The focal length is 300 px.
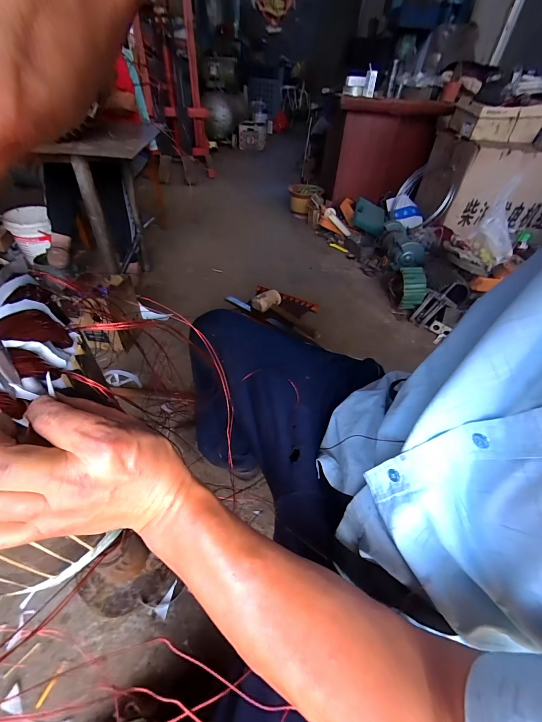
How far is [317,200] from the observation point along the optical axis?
75.20 inches

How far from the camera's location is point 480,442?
9.09 inches

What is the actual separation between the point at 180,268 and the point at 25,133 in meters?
1.62

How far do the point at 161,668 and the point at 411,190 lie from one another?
212.9 cm

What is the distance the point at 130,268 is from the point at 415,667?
172.4 centimetres

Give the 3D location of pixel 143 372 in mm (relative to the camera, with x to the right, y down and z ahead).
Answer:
(-493, 46, 1156)

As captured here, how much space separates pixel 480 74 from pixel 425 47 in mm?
320

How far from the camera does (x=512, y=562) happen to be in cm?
21.0

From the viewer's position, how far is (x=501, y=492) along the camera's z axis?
21.4 centimetres

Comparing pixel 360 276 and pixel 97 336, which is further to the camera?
pixel 360 276

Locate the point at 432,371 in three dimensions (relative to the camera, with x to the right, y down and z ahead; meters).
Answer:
(0.157, 0.011, 0.291)

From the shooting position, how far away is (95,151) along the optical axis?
87.2 centimetres

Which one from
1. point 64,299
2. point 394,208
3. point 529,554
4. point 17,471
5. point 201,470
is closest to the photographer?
point 17,471

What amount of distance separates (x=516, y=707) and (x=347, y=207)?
1.98 metres

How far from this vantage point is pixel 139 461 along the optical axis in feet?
0.69

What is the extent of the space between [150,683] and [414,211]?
84.19 inches

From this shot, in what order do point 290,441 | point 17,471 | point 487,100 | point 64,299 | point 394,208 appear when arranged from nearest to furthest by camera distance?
point 17,471
point 290,441
point 64,299
point 487,100
point 394,208

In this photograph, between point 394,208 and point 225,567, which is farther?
point 394,208

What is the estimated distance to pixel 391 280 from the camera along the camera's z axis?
141.3 centimetres

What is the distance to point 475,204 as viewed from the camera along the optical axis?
1474mm

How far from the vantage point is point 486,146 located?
48.62 inches

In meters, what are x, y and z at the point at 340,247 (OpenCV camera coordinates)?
(0.421, -0.686, 1.808)
